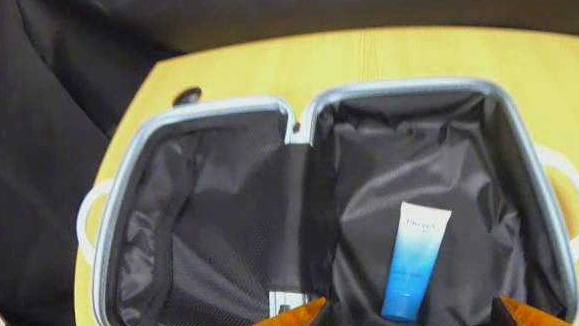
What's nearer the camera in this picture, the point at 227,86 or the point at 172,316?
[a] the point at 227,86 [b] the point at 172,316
b
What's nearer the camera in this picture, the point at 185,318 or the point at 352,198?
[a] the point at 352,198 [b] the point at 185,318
b
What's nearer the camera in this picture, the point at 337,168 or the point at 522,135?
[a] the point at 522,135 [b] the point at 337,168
a
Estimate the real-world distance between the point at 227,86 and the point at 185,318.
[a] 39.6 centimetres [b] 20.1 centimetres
a
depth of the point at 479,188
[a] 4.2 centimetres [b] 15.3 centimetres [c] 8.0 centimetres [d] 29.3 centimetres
d
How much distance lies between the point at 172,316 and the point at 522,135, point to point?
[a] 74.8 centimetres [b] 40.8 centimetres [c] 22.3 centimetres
b
